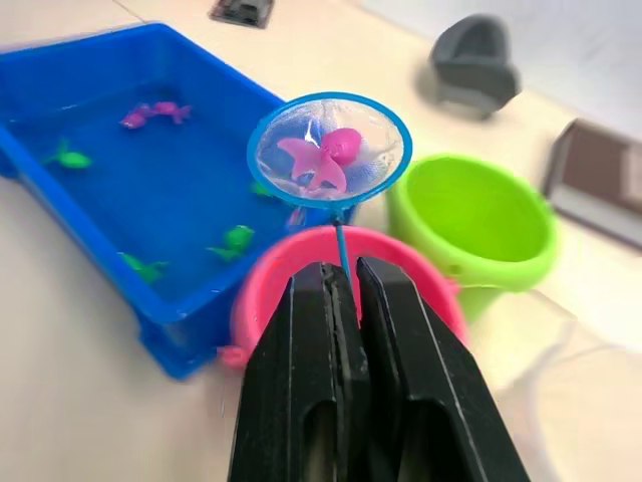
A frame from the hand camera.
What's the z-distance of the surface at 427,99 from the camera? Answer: 53.8 centimeters.
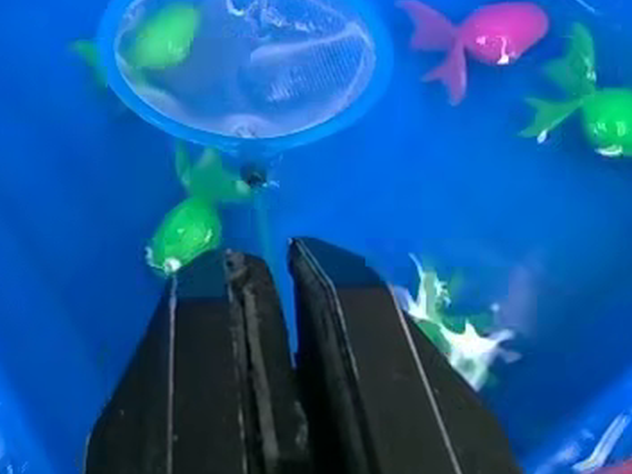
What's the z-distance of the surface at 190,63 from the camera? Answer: 17.1 centimeters.
